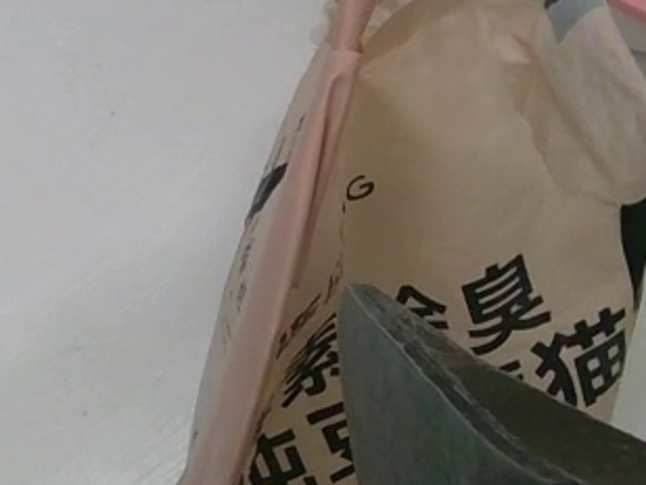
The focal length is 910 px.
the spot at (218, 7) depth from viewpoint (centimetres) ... 49.2
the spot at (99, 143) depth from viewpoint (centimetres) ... 46.9
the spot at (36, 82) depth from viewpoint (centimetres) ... 48.4
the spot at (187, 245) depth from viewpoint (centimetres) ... 44.9
